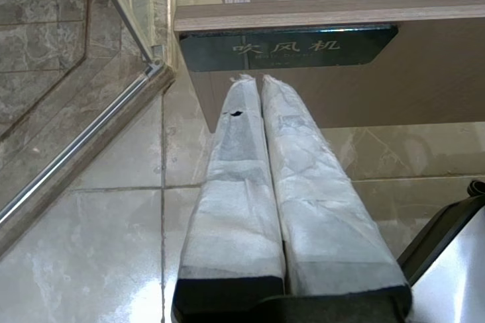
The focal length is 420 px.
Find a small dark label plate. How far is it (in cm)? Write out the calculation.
Location: (330, 46)
Edge pixels: (182, 53), (388, 43)
Apparent size = √((388 − 182)² + (53 − 43)²) = 206 px
Real size ≈ 10.0 cm
Distance = focal length × real size ÷ apparent size = 420 × 10.0 ÷ 206 = 20.4 cm
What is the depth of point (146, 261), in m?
0.563
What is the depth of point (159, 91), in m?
0.619
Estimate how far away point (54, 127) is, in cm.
58.1
